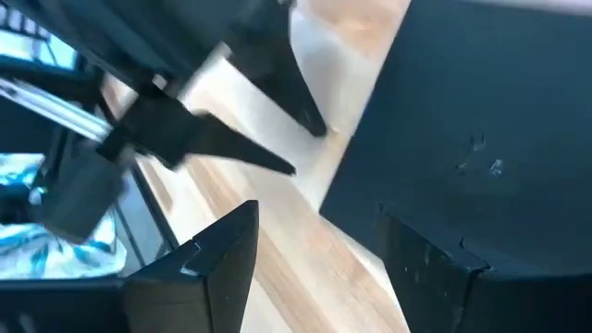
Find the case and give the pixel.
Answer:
[462, 139]

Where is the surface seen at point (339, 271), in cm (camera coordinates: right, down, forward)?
(2.6, 6.0, 17.5)

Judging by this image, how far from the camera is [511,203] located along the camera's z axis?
12.6 centimetres

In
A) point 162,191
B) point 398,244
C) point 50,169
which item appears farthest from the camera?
point 50,169

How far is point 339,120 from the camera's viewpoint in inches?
7.04

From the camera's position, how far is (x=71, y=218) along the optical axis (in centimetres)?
13.0

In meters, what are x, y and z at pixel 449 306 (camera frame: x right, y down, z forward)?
(0.034, 0.030, 0.065)

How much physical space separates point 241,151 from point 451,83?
110 millimetres

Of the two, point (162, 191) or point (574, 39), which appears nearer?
point (574, 39)

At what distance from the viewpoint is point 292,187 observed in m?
0.199

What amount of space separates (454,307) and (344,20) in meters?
0.164

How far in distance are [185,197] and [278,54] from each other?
6.89 inches

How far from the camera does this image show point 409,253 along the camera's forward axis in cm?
8.1

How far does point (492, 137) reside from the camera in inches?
5.15

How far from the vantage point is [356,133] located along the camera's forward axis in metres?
0.171

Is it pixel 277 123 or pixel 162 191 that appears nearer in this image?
pixel 277 123

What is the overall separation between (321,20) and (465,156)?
0.119 metres

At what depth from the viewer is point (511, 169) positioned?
12.6cm
